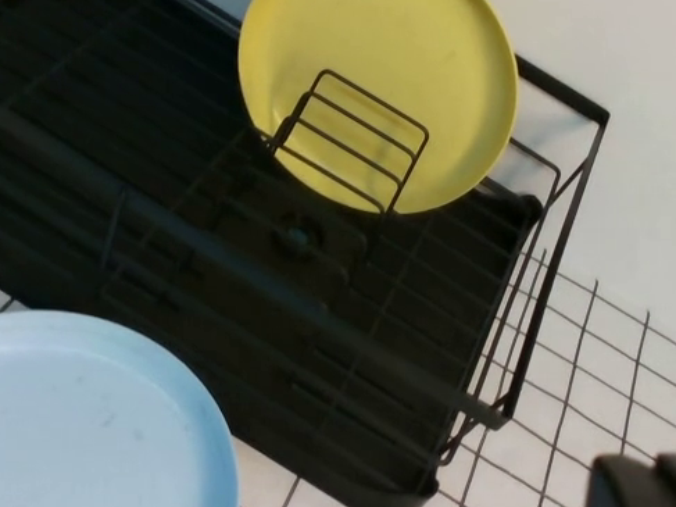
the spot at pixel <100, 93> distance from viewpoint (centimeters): 59.6
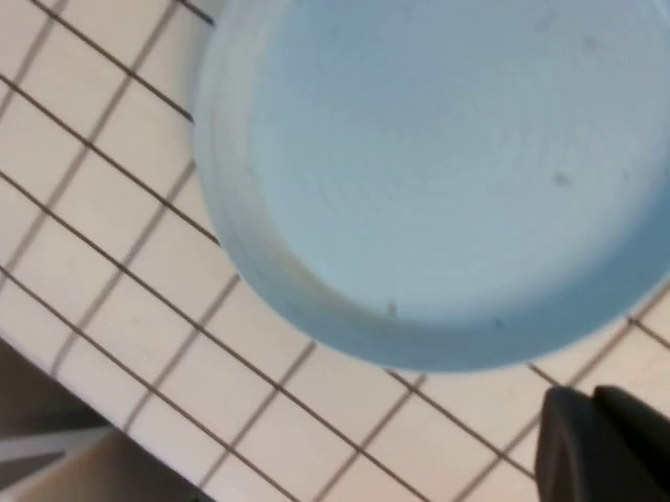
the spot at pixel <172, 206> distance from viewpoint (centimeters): 32.5
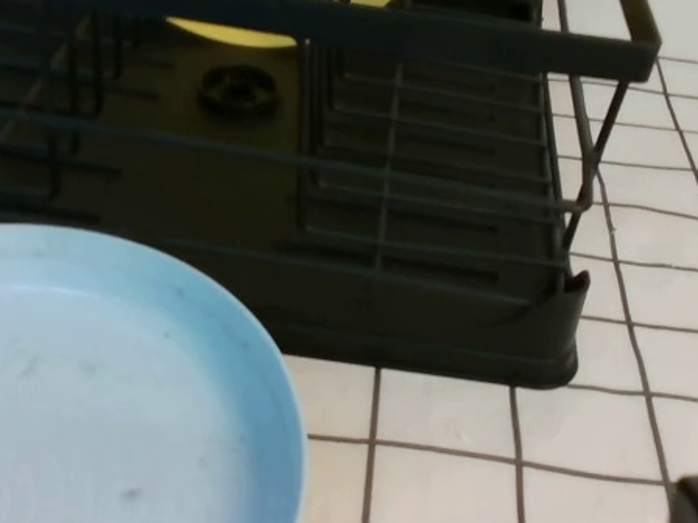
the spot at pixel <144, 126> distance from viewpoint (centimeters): 42.4
